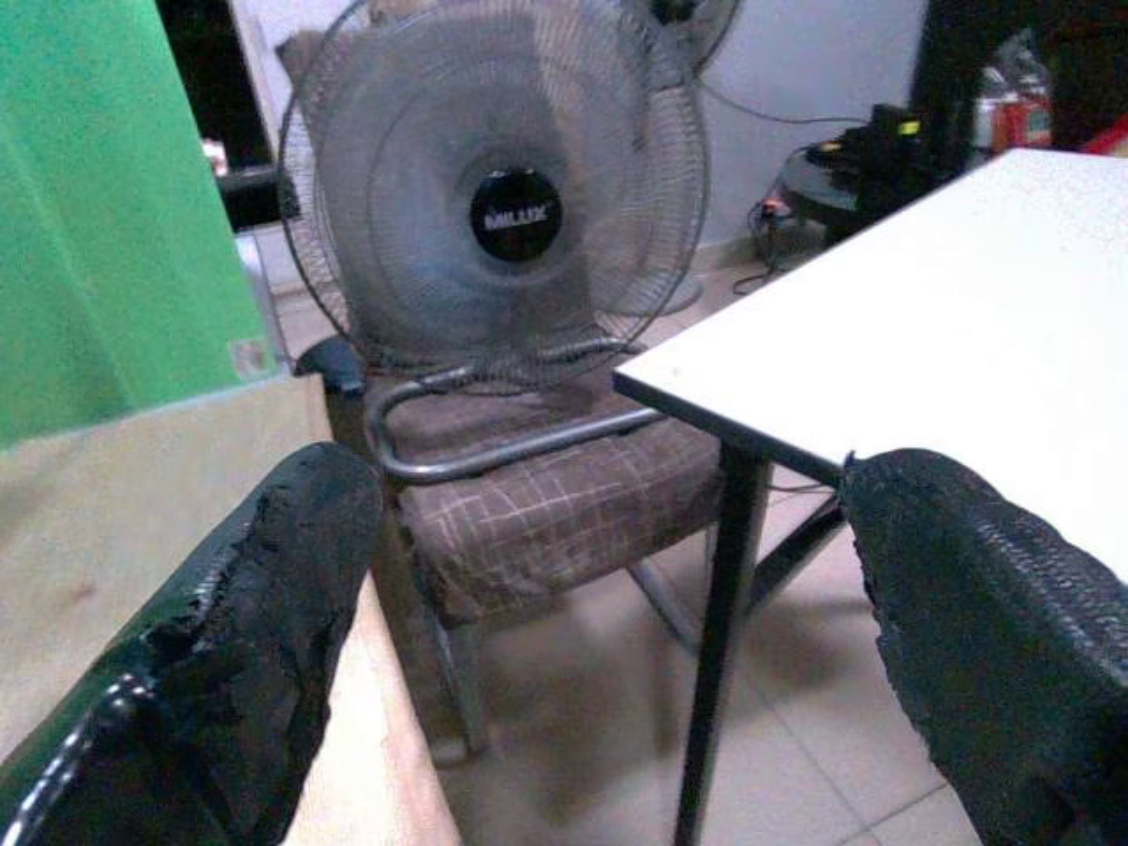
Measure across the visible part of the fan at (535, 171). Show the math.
True size ≈ 46.7 cm
Opposite edges: (288, 238), (700, 128)
Apparent size = √((700 - 288)² + (238 - 128)²) = 426 px
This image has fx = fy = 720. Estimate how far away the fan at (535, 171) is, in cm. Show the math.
Depth = focal length · true size / apparent size = 720 · 46.7 / 426 = 78.9 cm
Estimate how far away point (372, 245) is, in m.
0.75
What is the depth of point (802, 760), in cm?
89.7
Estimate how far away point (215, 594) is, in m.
0.07
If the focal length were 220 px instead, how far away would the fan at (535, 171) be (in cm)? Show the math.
Depth = focal length · true size / apparent size = 220 · 46.7 / 426 = 24.1 cm
